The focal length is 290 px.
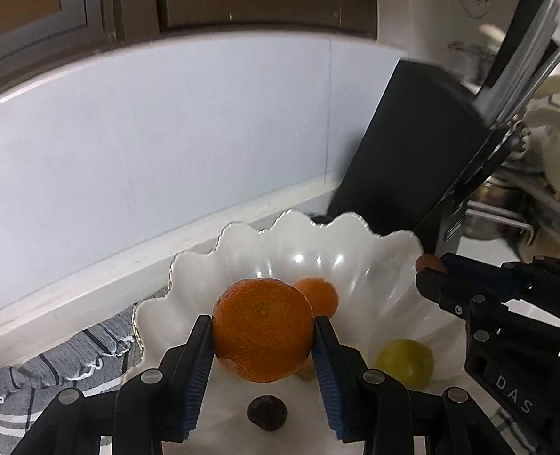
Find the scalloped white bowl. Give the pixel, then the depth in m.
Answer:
(360, 253), 0.287 m

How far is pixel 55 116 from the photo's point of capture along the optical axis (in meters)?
0.17

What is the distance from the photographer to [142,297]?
280 mm

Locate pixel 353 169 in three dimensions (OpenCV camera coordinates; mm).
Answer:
(85, -68, 325)

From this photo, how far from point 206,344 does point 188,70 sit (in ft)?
0.75

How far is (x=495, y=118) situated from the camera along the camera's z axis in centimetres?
17.7

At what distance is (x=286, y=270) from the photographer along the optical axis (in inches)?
11.38

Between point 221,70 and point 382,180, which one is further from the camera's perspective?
point 382,180

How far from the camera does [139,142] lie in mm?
228

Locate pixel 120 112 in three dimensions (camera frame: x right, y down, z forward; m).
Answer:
(-0.131, -0.099, 0.202)

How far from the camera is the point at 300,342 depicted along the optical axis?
0.10m

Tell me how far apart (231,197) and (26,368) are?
1.005ft

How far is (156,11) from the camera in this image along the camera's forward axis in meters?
0.22

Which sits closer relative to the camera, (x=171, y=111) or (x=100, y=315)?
(x=171, y=111)

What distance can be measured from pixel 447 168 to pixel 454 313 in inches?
5.79

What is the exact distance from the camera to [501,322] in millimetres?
91

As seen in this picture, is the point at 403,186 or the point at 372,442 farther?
the point at 403,186

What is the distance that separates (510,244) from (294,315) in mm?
463
